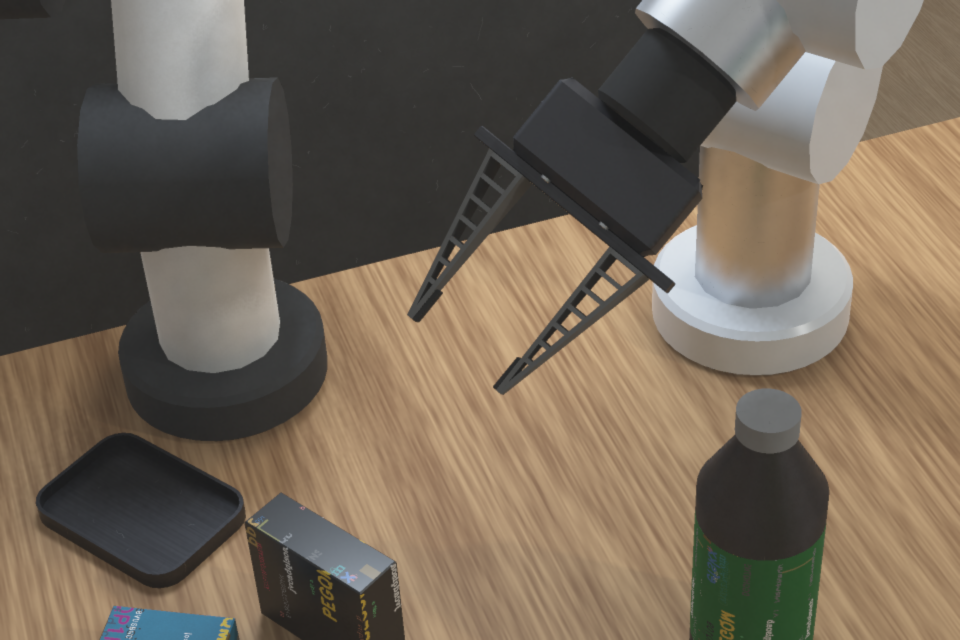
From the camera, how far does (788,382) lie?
109.2 centimetres

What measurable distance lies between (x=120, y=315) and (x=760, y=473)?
89.4 cm

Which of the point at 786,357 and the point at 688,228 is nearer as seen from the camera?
the point at 786,357

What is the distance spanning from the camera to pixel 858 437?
1.053 metres

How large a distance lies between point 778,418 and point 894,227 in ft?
1.362

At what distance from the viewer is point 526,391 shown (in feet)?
3.596

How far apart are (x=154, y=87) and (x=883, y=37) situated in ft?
1.296

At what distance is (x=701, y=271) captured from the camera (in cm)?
110.3

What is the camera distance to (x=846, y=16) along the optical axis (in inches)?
29.90

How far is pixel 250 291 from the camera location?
1045 mm

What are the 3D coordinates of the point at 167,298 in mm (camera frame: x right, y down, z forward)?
(-180, -12, 1041)

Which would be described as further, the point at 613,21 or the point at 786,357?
the point at 613,21

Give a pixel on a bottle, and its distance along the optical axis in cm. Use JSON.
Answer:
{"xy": [759, 528], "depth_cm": 84.0}

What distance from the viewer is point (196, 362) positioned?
3.498ft

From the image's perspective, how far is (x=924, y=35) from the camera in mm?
3131

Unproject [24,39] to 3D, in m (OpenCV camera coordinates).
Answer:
(-0.356, -0.219, 1.411)

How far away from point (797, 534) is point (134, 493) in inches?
15.73

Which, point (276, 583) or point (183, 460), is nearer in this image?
point (276, 583)
